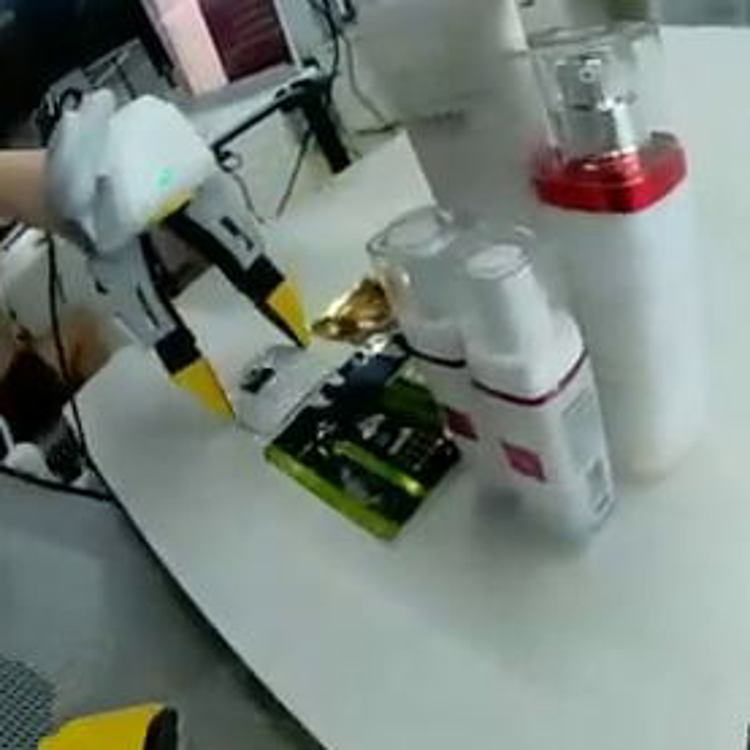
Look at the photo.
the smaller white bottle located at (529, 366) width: 3.4cm
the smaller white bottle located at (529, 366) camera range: 14.8cm
